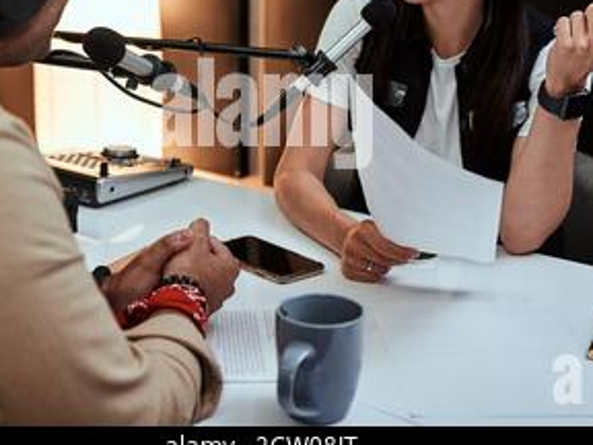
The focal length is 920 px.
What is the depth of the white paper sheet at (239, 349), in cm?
104.5
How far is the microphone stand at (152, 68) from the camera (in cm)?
118.8
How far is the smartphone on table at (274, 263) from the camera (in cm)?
130.3
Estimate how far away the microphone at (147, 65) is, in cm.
111.6
